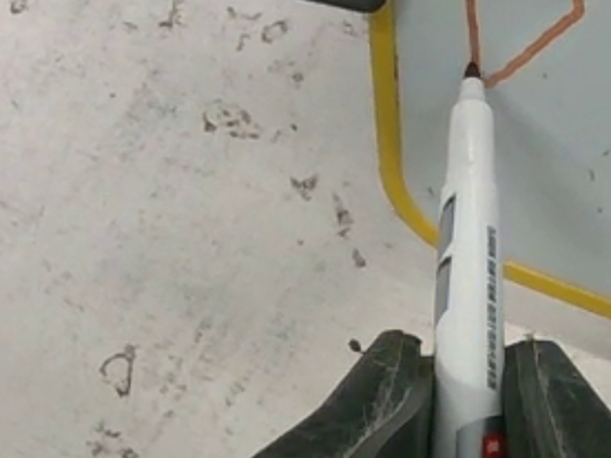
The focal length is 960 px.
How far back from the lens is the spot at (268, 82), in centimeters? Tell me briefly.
The distance between the lens and the spot at (268, 82) is 30.0cm.

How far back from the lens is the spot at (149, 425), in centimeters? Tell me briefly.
The distance between the lens and the spot at (149, 425) is 27.3cm.

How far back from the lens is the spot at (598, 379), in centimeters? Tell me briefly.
The distance between the lens and the spot at (598, 379) is 22.9cm.

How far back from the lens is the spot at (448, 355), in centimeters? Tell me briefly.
The distance between the lens and the spot at (448, 355) is 13.1cm.

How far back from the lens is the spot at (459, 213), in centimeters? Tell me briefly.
The distance between the lens and the spot at (459, 213) is 14.9cm.

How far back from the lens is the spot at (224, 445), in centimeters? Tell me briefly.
The distance between the lens and the spot at (224, 445) is 26.2cm.

